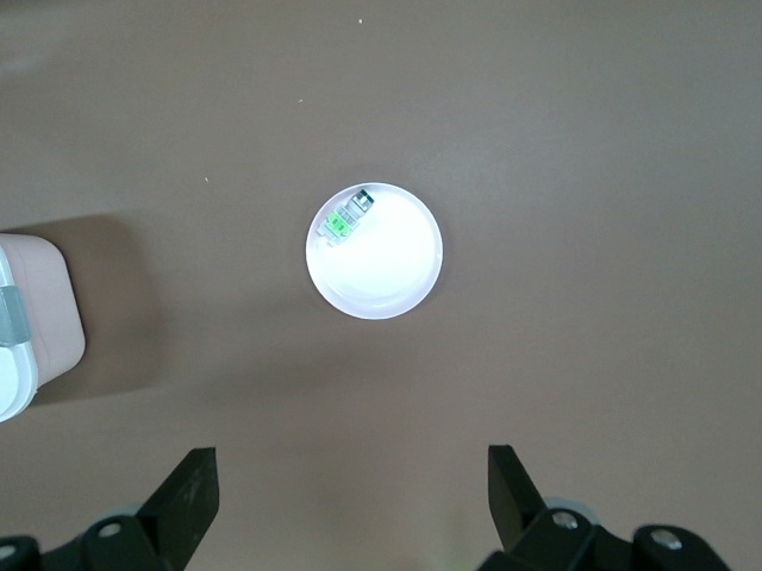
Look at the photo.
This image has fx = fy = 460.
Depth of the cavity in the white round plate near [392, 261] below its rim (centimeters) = 1.5
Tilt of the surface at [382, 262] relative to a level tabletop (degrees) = 2
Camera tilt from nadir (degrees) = 8
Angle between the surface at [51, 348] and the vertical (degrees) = 10
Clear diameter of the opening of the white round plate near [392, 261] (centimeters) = 17.2
